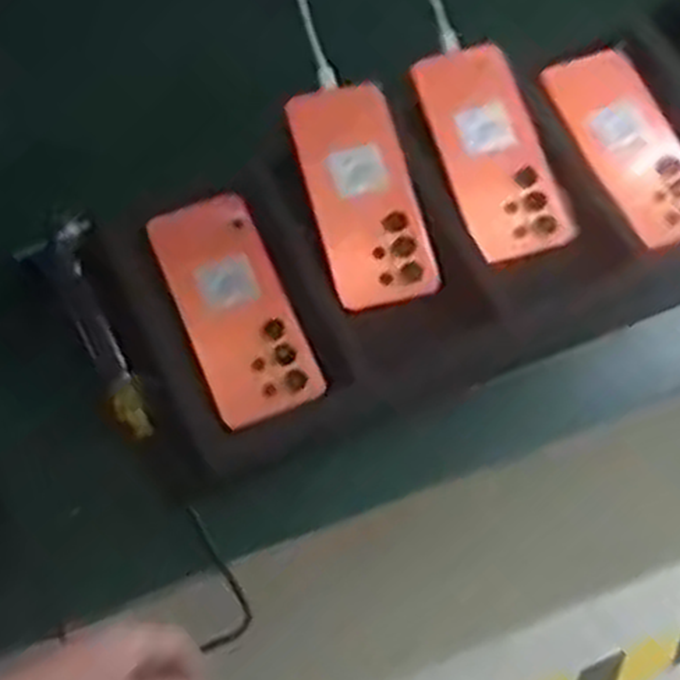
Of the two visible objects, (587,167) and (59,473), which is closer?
(59,473)

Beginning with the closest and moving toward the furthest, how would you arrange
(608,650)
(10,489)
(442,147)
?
(10,489)
(442,147)
(608,650)

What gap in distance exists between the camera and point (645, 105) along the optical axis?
0.826m

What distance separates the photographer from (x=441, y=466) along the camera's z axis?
2.442ft

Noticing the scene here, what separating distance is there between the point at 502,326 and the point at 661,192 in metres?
0.176

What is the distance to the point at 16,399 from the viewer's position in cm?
71.3

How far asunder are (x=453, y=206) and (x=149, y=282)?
0.235m

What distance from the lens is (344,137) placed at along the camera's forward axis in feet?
2.450

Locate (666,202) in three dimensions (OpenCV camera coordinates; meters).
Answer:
(0.246, -0.106, 0.802)

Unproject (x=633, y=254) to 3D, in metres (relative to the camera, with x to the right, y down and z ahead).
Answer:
(0.216, -0.066, 0.785)

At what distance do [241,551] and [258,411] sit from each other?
9.8cm

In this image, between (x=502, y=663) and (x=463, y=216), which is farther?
(x=502, y=663)

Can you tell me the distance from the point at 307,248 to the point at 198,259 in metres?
0.079

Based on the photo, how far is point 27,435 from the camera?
0.706 meters

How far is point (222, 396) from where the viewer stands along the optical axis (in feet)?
2.304

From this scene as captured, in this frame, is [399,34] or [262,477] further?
[399,34]

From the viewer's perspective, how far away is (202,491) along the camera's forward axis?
705 millimetres

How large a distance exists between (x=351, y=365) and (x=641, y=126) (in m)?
0.315

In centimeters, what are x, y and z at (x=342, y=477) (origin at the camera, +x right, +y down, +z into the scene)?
(0.0, 9.4, 72.0)

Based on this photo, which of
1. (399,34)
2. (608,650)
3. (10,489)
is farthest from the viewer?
(608,650)

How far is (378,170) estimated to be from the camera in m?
0.750

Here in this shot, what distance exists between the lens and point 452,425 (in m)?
0.749

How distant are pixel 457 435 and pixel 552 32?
0.501m
